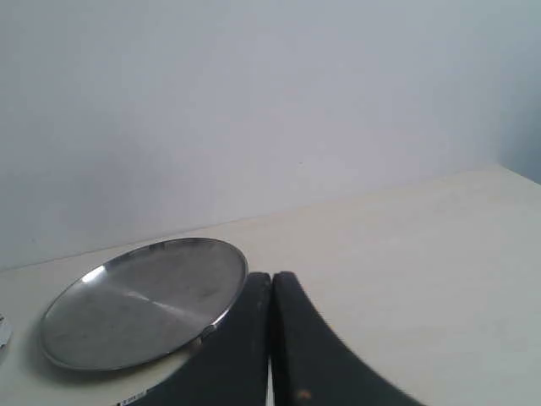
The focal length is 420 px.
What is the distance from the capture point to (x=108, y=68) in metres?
0.60

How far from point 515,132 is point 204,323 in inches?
23.10

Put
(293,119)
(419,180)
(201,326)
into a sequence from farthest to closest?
(419,180)
(293,119)
(201,326)

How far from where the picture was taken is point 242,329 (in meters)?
0.09

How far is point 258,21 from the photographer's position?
588 mm

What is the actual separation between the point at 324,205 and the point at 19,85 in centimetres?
49.3

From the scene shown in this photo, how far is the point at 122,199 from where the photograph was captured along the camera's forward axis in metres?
0.68

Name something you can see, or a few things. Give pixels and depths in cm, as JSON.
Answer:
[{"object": "plate", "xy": [128, 313], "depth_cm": 52.0}]

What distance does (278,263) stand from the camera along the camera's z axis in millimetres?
565

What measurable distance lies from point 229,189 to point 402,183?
0.976 feet

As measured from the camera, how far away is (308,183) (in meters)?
0.70

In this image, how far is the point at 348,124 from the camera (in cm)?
66.5

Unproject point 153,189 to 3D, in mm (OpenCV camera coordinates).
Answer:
(-189, 6, 682)

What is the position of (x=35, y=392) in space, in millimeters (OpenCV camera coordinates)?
(-239, 210, 428)

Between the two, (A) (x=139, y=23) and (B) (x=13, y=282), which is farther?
(B) (x=13, y=282)

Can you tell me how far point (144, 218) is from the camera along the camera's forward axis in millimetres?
702

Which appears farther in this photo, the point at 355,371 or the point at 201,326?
the point at 201,326

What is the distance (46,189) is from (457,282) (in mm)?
602
